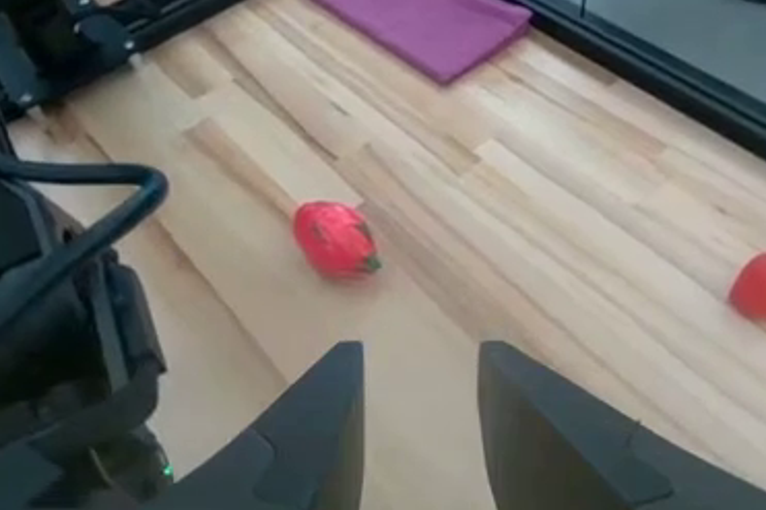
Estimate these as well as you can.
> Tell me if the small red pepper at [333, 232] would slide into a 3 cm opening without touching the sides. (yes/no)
no
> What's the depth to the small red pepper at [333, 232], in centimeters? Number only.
46.0
